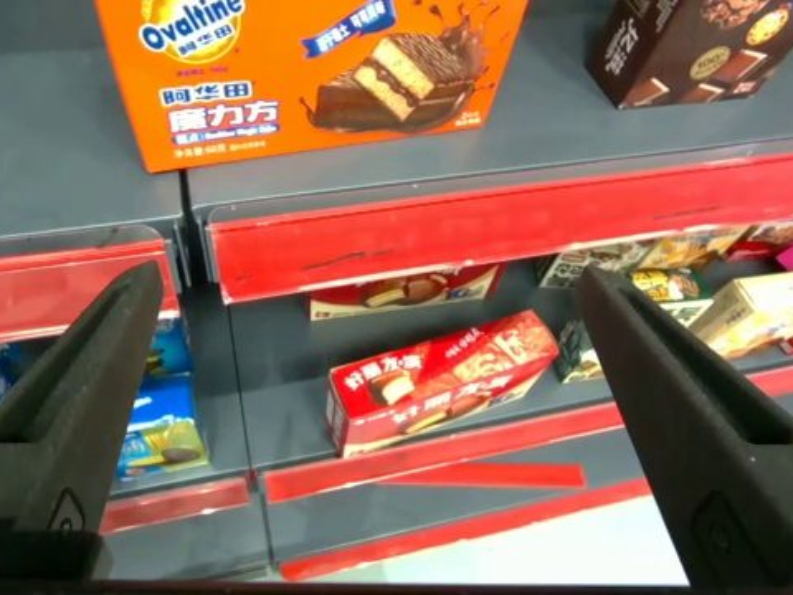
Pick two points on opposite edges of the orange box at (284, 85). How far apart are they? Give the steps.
Actual size ~ 17.2 cm
Edges: (121, 85), (496, 85)
Apparent size = 496 - 121 = 375 px
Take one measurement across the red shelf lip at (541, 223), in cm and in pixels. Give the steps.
Actual size ~ 3.9 cm
Edges: (536, 183), (545, 254)
Apparent size = sqrt((545 - 536)**2 + (254 - 183)**2) = 72 px
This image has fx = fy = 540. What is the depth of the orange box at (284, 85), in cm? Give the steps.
Distance = focal length * actual size / apparent size = 540 * 17.2 / 375 = 24.8 cm
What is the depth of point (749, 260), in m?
0.745
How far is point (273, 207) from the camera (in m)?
0.256
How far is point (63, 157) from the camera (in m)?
0.272
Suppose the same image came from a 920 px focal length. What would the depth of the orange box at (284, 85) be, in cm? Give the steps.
Distance = focal length * actual size / apparent size = 920 * 17.2 / 375 = 42.2 cm
